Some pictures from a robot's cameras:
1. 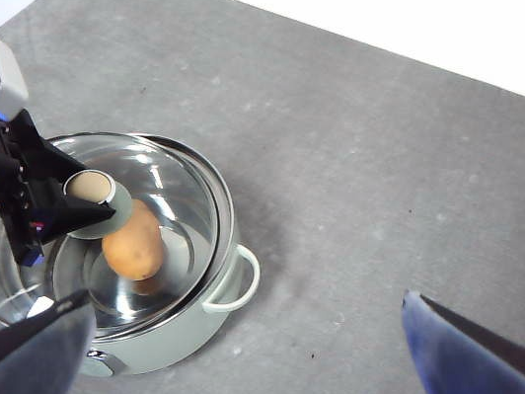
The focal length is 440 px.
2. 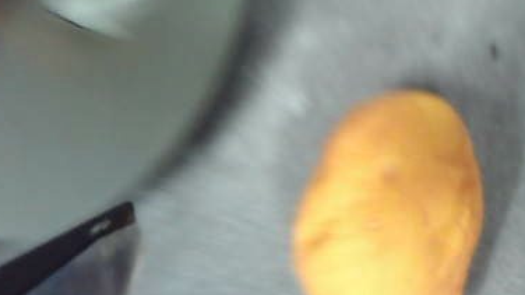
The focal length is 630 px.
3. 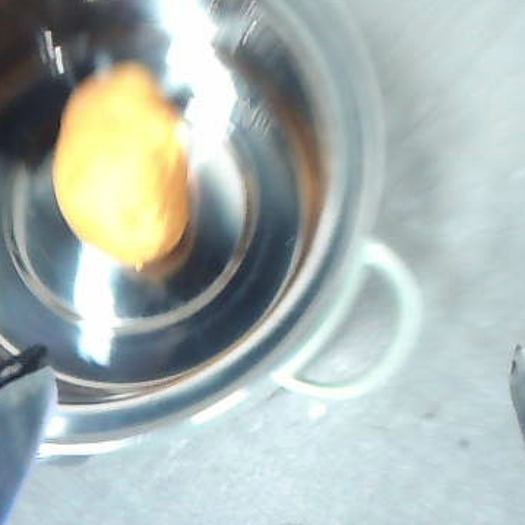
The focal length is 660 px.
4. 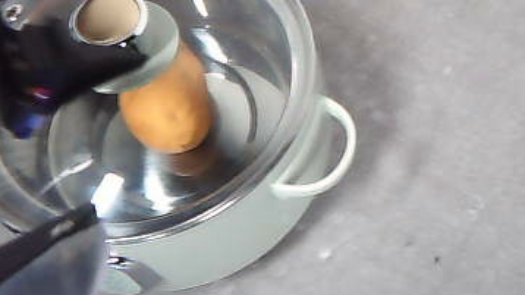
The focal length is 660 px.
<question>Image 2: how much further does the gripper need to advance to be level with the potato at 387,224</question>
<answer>5.4 cm</answer>
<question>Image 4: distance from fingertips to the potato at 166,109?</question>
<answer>35.2 cm</answer>
